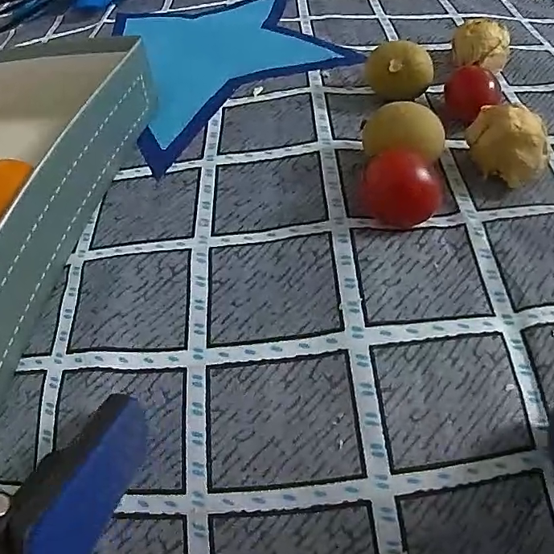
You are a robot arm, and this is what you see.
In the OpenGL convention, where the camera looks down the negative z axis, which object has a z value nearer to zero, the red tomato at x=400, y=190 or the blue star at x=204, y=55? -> the red tomato
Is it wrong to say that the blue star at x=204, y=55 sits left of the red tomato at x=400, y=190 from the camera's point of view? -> no
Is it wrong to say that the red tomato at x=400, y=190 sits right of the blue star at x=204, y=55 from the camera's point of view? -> no
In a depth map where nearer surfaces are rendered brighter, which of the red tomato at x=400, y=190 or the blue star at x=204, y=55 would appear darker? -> the blue star
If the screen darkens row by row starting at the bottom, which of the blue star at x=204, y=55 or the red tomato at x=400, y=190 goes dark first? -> the red tomato
